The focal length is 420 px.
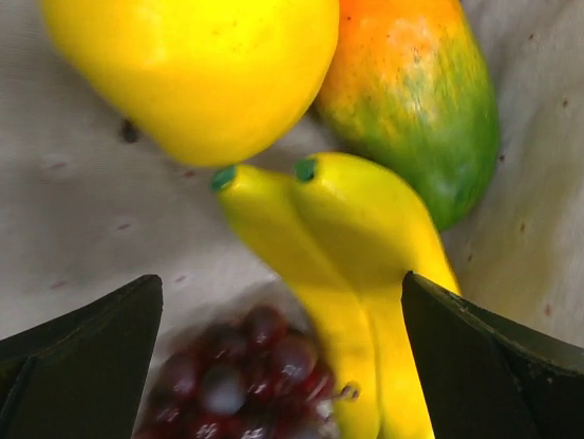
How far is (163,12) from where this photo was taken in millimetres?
85

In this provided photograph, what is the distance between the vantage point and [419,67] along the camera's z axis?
13.4cm

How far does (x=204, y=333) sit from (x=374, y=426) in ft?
0.275

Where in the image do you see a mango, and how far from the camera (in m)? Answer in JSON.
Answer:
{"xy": [413, 87], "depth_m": 0.136}

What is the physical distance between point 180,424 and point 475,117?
0.542ft

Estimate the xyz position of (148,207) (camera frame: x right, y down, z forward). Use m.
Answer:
(-0.057, -0.005, 0.165)

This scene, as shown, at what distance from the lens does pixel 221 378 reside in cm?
16.5

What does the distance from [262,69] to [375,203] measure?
0.050 metres

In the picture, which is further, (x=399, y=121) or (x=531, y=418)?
(x=399, y=121)

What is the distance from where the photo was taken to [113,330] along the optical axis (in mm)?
105

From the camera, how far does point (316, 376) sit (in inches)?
6.95

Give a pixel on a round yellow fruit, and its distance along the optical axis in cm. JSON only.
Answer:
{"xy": [191, 55], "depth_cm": 9.0}

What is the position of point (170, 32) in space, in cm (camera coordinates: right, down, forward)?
(-2.5, -3.9, 8.7)

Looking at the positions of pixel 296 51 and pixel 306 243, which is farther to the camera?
pixel 306 243

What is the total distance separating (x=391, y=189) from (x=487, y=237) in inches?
3.21

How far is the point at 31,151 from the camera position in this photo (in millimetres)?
140

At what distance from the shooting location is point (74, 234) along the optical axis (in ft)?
0.507

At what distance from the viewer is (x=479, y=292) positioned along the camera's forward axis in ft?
0.614

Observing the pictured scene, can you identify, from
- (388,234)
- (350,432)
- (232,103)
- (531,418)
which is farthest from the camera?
(350,432)
